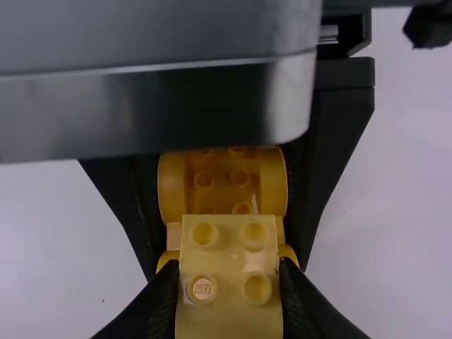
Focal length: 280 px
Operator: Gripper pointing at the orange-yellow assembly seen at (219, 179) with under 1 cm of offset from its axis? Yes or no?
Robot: no
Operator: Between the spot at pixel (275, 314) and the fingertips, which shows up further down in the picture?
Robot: the spot at pixel (275, 314)
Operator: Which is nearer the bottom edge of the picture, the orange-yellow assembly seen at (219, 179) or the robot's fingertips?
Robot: the robot's fingertips
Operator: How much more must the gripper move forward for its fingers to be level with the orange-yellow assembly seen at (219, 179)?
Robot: about 0.025 m
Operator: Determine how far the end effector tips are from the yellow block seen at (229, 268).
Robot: about 0.009 m
